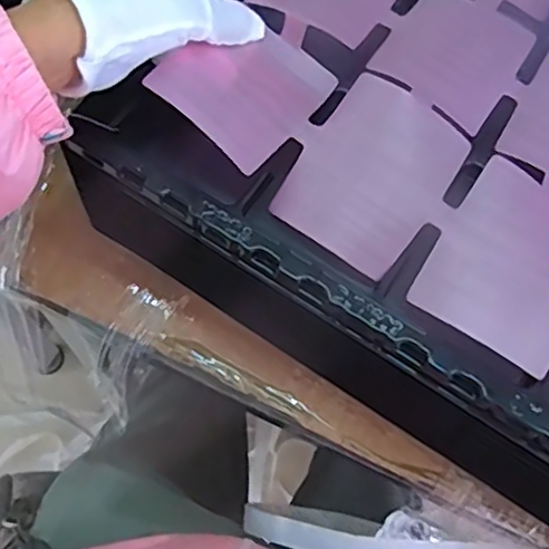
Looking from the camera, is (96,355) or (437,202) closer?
(437,202)

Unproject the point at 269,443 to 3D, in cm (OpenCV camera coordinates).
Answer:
(-0.9, 27.0, 108.6)

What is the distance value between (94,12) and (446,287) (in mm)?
203

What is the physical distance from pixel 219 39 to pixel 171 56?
0.032 meters

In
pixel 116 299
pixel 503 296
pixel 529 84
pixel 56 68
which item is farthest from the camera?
pixel 116 299

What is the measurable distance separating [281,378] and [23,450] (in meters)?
0.827

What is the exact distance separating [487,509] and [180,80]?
0.947 ft

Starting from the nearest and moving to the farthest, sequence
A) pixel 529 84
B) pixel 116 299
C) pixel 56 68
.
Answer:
pixel 56 68, pixel 529 84, pixel 116 299

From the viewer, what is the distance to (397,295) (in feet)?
1.071

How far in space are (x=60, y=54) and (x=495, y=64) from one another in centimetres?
24.1

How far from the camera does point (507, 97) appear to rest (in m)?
0.371

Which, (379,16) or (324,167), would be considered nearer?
(324,167)

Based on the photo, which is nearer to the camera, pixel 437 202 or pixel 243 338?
pixel 437 202

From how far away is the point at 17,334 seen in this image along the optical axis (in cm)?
44.3

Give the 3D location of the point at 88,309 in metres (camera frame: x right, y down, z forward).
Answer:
(-0.117, 0.022, 0.418)

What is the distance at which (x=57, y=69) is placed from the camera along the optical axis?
29.0 centimetres

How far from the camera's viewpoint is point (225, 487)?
0.680 metres

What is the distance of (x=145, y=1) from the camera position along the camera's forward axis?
0.970 ft

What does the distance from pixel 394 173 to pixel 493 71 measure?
9.6 cm

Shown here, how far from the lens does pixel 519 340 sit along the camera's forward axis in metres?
0.314

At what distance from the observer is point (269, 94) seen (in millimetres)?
350

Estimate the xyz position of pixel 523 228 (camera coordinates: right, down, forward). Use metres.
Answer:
(0.122, -0.023, 0.329)

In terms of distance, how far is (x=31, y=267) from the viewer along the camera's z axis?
0.424m
